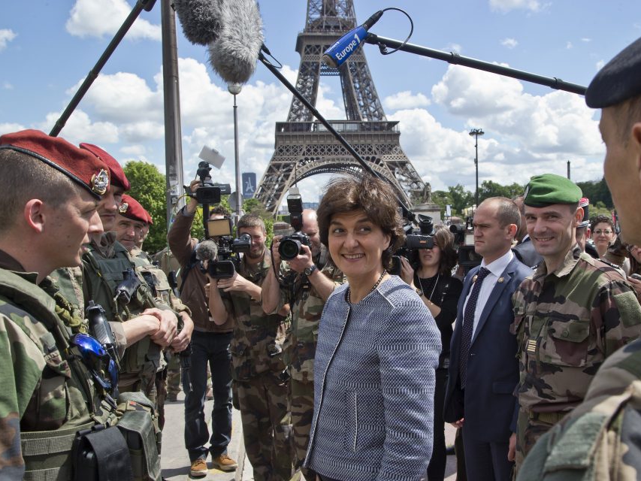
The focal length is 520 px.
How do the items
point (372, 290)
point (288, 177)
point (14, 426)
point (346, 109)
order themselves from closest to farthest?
point (14, 426), point (372, 290), point (288, 177), point (346, 109)

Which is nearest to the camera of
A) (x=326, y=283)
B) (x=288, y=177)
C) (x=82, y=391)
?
(x=82, y=391)

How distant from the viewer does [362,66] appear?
1853 inches

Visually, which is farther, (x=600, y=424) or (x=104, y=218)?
(x=104, y=218)

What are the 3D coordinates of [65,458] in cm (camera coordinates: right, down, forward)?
(-82, 70, 166)

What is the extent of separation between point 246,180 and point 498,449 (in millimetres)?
24410

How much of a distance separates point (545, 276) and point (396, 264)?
951mm

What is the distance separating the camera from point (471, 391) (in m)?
3.43

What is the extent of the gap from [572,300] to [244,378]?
2.89 m

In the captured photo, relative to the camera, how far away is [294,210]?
435cm

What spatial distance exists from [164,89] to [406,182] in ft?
115

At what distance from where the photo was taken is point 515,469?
295cm

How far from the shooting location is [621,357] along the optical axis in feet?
2.52

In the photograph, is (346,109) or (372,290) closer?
(372,290)

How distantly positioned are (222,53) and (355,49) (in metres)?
1.30

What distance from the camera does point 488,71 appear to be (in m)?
5.05

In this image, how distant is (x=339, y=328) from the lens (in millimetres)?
2324

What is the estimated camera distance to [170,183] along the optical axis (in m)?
6.62

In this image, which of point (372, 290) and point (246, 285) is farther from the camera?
point (246, 285)

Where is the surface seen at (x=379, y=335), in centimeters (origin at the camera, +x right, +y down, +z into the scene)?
(24, 39, 211)

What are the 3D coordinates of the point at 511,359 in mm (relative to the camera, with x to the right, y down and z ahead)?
(1261, 787, 3397)

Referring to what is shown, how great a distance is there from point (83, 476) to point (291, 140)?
39.9m

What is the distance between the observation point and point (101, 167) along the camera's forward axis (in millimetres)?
2057
